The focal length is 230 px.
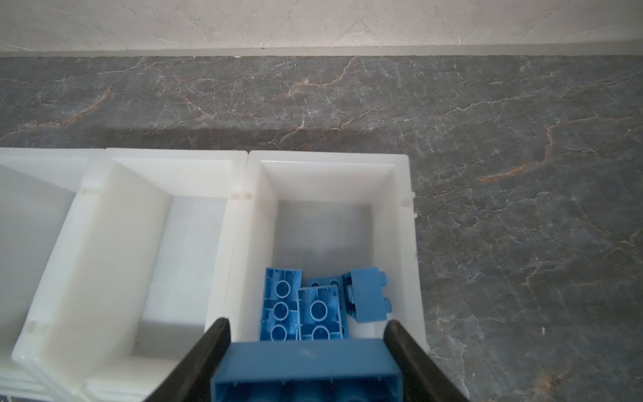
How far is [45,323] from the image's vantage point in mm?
145

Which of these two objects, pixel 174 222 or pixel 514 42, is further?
pixel 514 42

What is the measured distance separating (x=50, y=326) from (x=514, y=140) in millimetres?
431

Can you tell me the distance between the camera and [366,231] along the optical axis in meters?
0.22

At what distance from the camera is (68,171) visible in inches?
7.94

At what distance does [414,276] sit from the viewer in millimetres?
139

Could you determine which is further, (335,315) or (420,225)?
(420,225)

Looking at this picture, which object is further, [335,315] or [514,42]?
[514,42]

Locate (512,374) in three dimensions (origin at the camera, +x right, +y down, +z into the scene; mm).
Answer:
(167, 133, 184)

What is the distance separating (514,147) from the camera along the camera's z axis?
0.806ft

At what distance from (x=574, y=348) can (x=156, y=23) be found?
22.61 inches

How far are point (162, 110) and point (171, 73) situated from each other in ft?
0.20

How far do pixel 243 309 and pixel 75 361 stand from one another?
0.13 meters

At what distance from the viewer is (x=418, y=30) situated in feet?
0.98

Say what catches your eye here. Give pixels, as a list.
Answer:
- blue brick (306, 362)

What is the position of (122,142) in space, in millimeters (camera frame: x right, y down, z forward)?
(-234, -69, 284)

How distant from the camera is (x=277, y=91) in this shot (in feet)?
0.96

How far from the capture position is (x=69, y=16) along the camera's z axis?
1.047 feet
